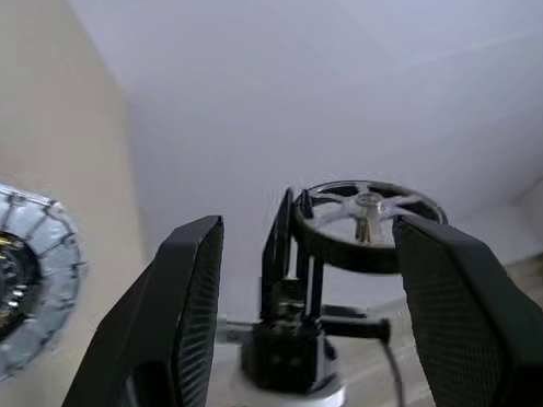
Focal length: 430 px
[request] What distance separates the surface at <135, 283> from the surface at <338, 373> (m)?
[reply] The actual distance between the surface at <135, 283> and the surface at <338, 373> is close to 0.186 m.
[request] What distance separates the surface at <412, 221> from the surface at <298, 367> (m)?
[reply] The actual distance between the surface at <412, 221> and the surface at <298, 367> is close to 0.143 m.
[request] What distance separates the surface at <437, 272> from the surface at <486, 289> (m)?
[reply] The actual distance between the surface at <437, 272> and the surface at <486, 289> is close to 0.014 m.
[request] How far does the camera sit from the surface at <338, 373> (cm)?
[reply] The surface at <338, 373> appears at a camera distance of 23.1 cm.
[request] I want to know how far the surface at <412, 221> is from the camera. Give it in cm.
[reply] The surface at <412, 221> appears at a camera distance of 10.0 cm.
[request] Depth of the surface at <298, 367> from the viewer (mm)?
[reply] The surface at <298, 367> lies at roughly 218 mm from the camera.
